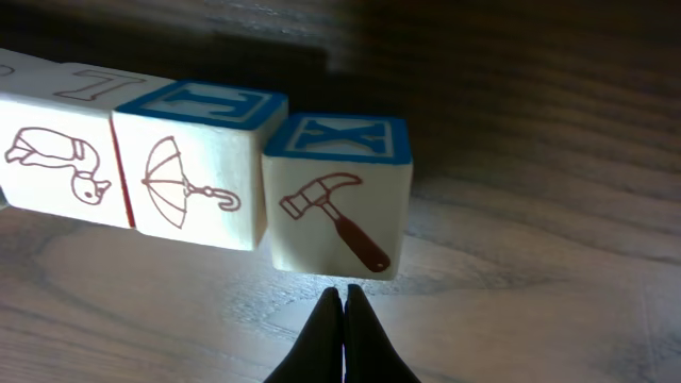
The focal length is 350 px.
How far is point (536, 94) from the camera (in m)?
0.085
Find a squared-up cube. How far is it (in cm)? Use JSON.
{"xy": [336, 157], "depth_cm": 6.8}
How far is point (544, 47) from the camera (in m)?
0.080
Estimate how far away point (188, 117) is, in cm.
7.0
